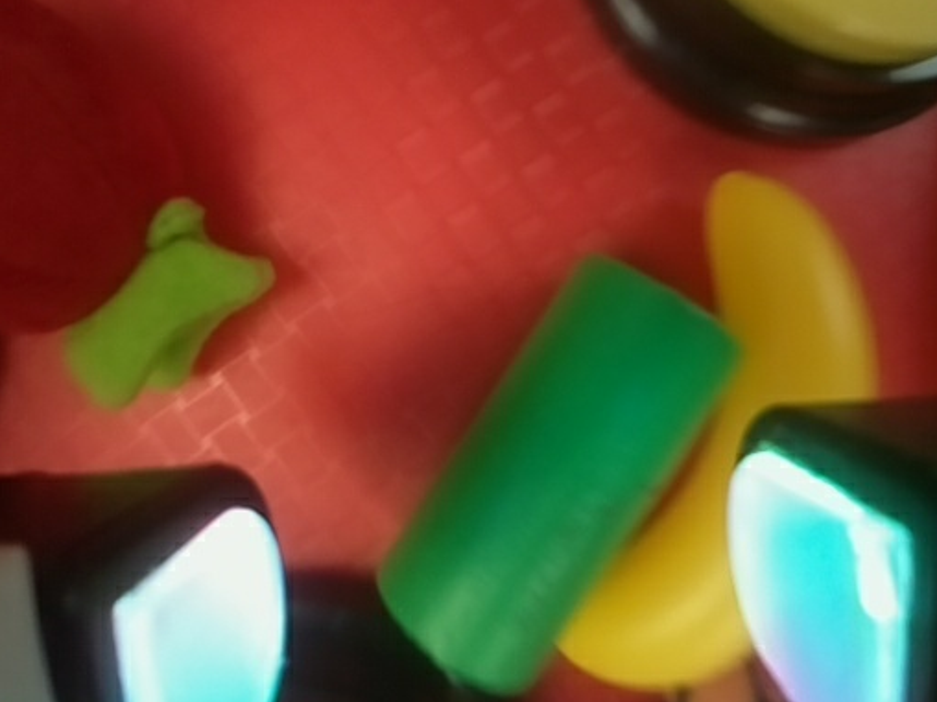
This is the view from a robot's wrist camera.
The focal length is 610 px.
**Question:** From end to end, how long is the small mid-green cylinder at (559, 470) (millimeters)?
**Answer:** 62 millimeters

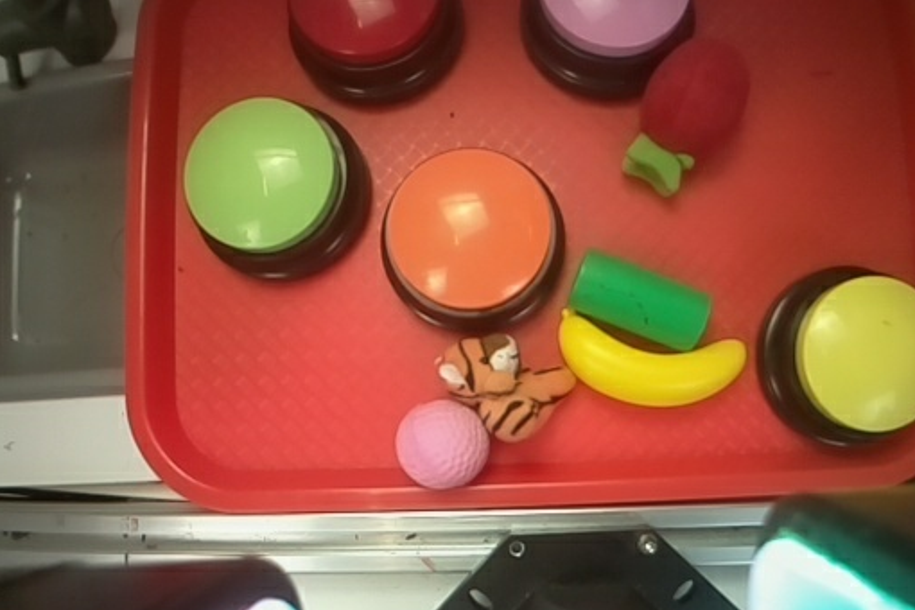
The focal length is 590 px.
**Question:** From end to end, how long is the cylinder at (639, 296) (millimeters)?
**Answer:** 63 millimeters

